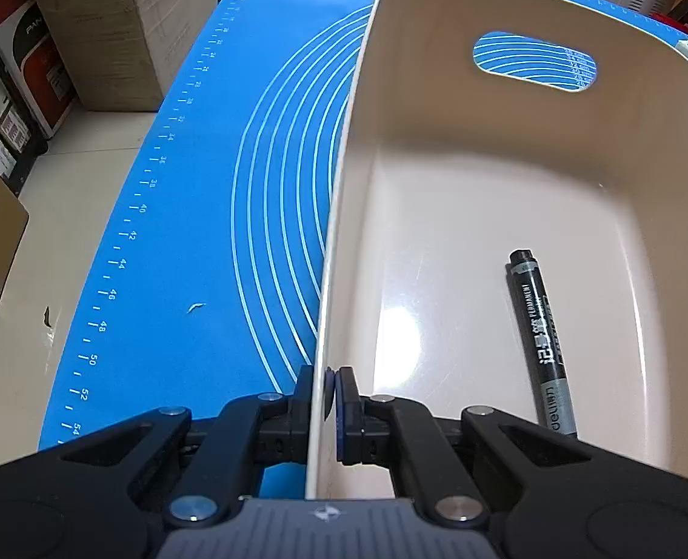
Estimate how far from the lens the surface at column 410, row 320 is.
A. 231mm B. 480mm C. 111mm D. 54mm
A
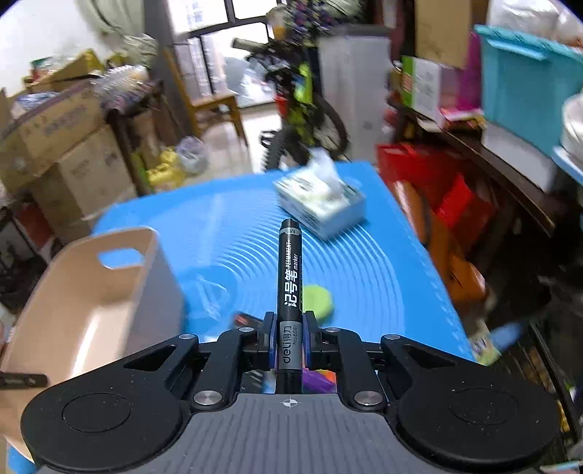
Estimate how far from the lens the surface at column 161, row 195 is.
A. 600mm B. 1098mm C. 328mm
A
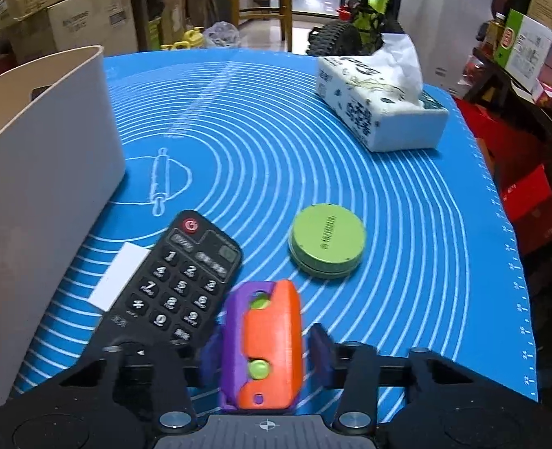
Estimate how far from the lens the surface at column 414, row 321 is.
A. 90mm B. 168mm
B
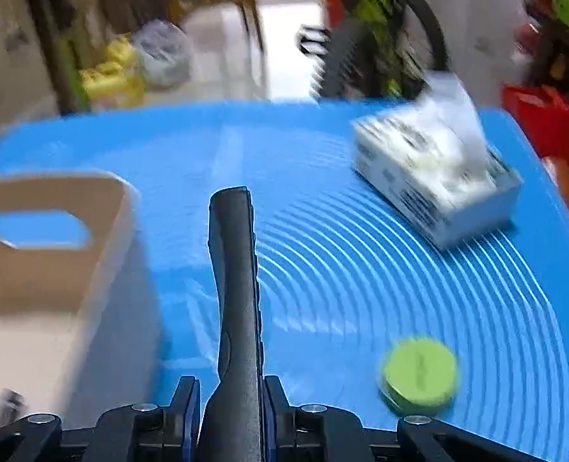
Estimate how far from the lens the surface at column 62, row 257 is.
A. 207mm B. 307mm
B
